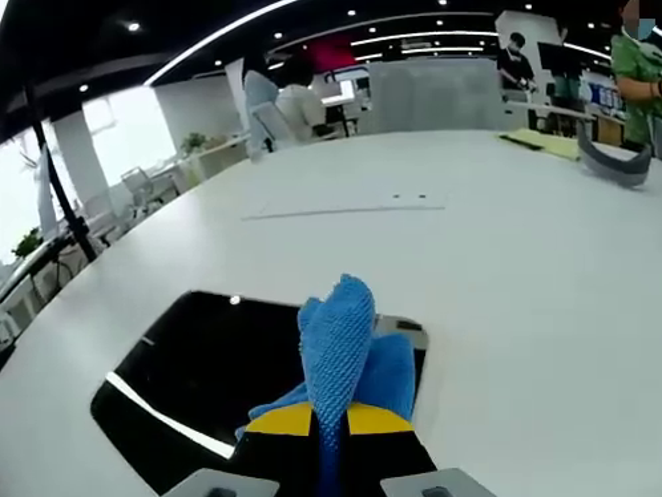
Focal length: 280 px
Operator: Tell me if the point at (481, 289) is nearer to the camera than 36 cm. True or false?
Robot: True.
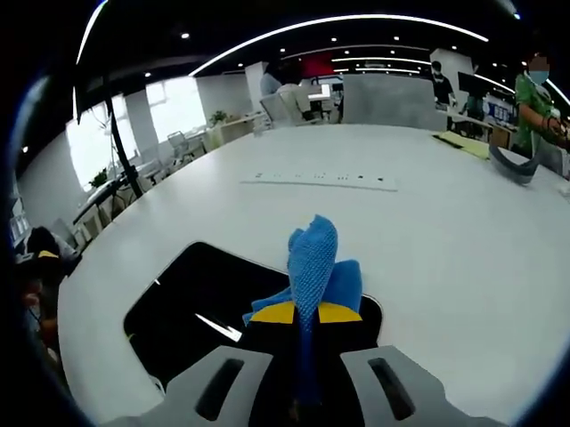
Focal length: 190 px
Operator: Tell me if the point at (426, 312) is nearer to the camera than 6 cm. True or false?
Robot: False.
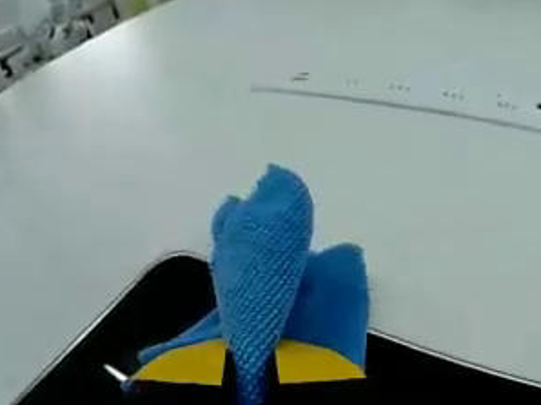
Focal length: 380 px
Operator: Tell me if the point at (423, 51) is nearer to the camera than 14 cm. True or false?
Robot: False.
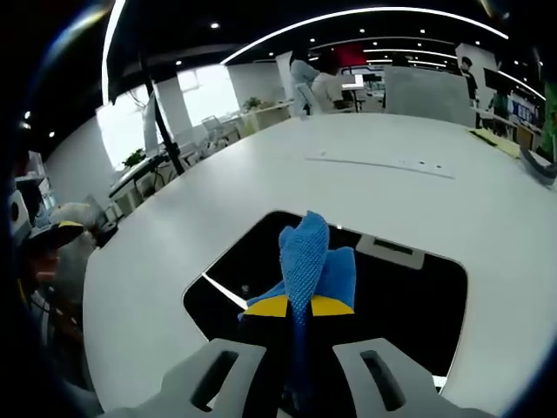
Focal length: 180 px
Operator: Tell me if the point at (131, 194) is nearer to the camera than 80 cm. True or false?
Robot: False.
